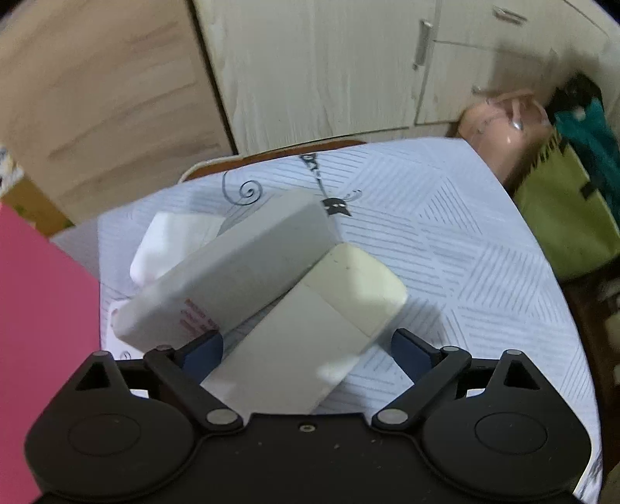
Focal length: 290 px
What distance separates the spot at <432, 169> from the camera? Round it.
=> 21cm
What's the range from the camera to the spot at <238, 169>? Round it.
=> 22cm
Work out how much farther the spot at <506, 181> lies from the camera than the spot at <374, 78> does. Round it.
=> 12cm
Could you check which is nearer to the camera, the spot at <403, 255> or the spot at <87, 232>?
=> the spot at <403, 255>
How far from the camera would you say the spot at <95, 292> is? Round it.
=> 18cm
